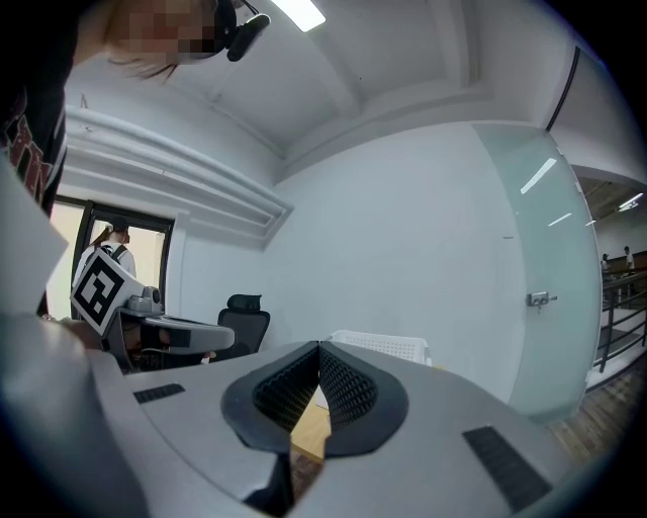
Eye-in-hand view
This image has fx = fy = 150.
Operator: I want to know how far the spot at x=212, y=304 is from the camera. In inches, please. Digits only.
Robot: 46.2
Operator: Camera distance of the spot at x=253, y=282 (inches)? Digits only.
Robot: 60.9
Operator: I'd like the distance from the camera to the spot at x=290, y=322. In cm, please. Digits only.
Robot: 140.7
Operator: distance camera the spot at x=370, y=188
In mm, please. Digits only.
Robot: 1142
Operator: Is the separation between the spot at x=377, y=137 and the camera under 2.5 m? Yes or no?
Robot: yes
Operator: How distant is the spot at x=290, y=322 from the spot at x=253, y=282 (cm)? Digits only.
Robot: 58.3
